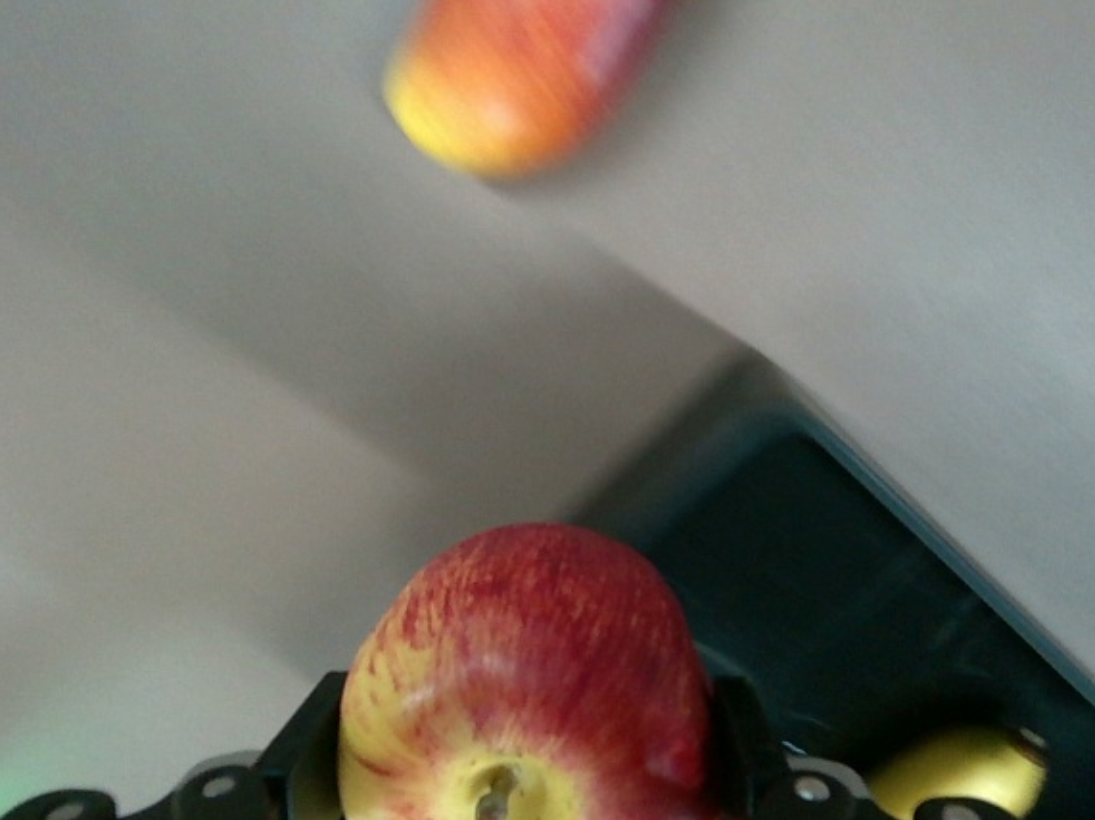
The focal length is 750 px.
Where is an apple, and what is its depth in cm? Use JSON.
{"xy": [524, 715], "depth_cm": 11.8}
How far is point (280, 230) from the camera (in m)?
0.281
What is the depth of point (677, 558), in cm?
30.7
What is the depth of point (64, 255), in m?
0.296
